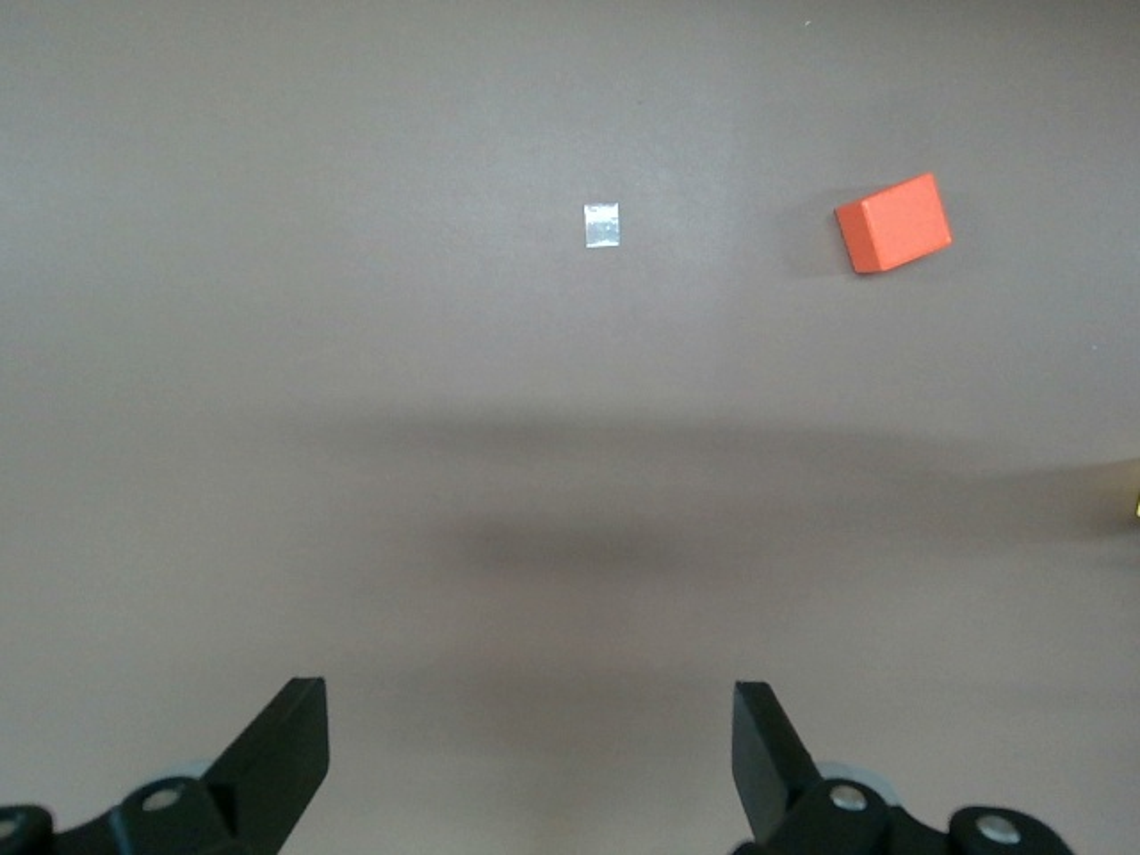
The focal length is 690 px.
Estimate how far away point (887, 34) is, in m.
0.47
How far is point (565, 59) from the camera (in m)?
0.48
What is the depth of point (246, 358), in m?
0.52
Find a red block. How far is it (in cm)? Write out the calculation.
Location: (893, 227)
Edge pixels: (881, 192), (908, 261)
Size in pixels = √((908 − 881)² + (261 − 192)²) = 74 px
True size ≈ 4.9 cm
Depth = focal length × true size ÷ size in pixels = 690 × 4.9 ÷ 74 = 45.7 cm
